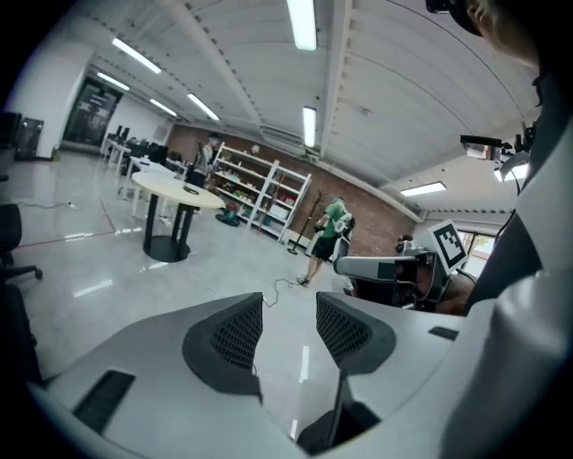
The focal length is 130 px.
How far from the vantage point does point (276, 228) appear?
13.553ft

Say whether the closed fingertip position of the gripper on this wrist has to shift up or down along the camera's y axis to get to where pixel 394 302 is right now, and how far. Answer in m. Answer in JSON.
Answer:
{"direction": "down", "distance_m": 0.039}

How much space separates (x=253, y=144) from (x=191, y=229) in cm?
361.2

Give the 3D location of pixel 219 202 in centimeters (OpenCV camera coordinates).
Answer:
(-72.8, -29.5, 134.6)

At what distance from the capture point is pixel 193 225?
2.11m

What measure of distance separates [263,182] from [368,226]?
3.39m

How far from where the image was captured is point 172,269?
104.3 cm

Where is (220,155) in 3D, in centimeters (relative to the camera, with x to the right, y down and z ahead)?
(-216.4, -240.4, 378.9)

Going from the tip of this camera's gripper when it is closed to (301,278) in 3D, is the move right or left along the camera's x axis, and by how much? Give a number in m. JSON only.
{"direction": "right", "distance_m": 0.217}

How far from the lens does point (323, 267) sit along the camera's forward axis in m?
3.29

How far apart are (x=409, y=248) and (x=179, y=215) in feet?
6.38

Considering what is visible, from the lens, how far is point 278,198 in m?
3.67

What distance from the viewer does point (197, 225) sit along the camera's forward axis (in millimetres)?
2161

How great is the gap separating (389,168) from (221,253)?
3771mm

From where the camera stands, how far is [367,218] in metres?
3.74

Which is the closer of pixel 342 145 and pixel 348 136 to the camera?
pixel 348 136

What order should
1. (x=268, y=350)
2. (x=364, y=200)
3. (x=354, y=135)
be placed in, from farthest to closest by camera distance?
(x=364, y=200) > (x=354, y=135) > (x=268, y=350)

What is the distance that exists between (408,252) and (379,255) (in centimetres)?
462.5

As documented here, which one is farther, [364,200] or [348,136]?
[364,200]

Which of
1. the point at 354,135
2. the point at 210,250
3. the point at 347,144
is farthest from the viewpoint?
the point at 347,144

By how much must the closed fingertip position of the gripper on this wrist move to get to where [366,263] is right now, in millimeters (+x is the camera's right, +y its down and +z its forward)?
(86, -13, 34)

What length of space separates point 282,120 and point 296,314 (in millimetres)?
3874

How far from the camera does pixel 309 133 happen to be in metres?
2.23

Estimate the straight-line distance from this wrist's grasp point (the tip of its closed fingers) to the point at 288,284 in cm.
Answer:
190.7

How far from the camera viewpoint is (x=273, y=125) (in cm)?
312.6

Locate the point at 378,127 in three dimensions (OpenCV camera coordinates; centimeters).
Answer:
(147.7, -165.7, 163.0)

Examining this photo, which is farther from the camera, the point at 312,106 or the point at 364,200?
the point at 364,200
